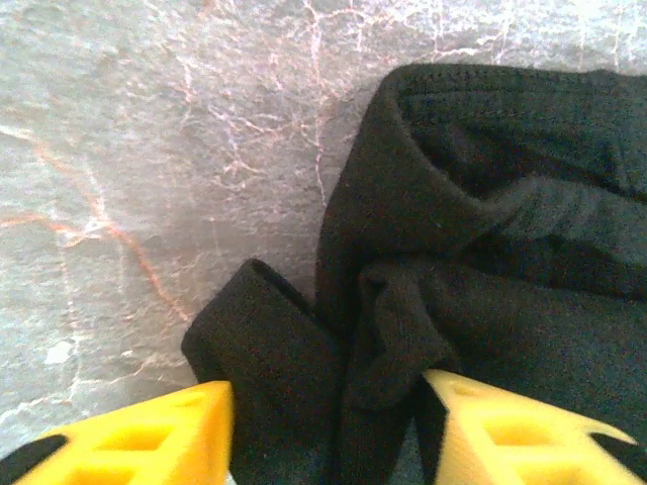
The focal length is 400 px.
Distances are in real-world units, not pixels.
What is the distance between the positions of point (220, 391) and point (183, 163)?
0.048 m

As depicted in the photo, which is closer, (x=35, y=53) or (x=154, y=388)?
(x=35, y=53)

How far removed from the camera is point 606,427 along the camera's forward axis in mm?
64

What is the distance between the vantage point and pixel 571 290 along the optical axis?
0.314 ft

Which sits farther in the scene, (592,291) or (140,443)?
(592,291)

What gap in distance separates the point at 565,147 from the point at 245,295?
0.260ft

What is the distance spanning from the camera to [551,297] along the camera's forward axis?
0.303ft

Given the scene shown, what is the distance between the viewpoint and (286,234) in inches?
3.56

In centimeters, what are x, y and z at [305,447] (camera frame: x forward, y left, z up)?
(8.2, 0.3, -4.2)

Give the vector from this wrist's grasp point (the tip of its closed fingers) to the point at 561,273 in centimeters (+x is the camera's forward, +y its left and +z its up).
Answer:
(0.1, -5.7, 2.8)

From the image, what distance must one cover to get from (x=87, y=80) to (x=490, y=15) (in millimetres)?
85

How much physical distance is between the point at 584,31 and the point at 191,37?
0.087 meters

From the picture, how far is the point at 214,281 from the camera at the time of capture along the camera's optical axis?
0.090 meters

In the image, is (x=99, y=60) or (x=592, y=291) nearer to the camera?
(x=99, y=60)

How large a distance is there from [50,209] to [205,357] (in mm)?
44

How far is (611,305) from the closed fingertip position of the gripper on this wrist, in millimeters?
73

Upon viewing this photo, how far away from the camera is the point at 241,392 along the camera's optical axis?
83 millimetres

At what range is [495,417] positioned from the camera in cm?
7.1

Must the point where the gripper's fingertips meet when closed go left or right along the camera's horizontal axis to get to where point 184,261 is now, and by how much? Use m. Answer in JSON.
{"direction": "left", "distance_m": 0.031}

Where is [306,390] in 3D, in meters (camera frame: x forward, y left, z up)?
(0.083, 0.002, -0.031)

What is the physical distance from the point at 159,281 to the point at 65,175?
2.9cm

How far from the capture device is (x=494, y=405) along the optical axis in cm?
7.2

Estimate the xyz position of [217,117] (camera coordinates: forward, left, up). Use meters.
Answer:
(0.082, 0.021, 0.026)

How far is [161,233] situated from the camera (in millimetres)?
86
